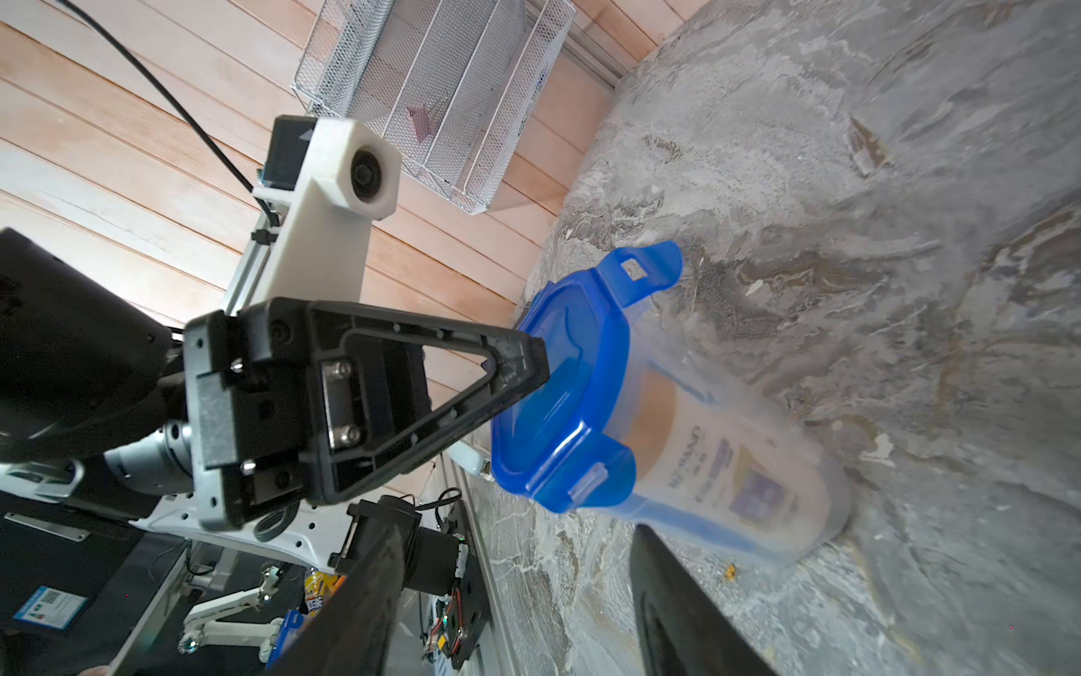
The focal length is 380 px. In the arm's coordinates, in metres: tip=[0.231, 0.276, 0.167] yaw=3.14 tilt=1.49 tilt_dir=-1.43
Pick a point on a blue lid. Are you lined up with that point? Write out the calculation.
Blue lid: pixel (557, 461)
Where the gripper would land if it went straight down: (876, 667)
Error right in the picture ≈ 0.003 m
Error up in the picture ≈ 0.027 m
Picture right, in the arm's axes = (cos(yaw), sin(yaw)) = (cos(3.14), sin(3.14)) = (-1.000, 0.002)
Picture up, in the arm's axes = (-sin(yaw), cos(yaw)) = (-0.002, -1.000)
Move = error right * picture right + error up * picture up = 0.003 * (-1.000, 0.002) + 0.027 * (-0.002, -1.000) = (-0.003, -0.027) m
Goal = tip + move = (0.231, 0.276) + (-0.003, -0.027) = (0.228, 0.249) m
Distance to move = sqrt((-0.003)^2 + (-0.027)^2) = 0.027 m
Lined up (within 0.02 m)? 0.027 >= 0.02, so no
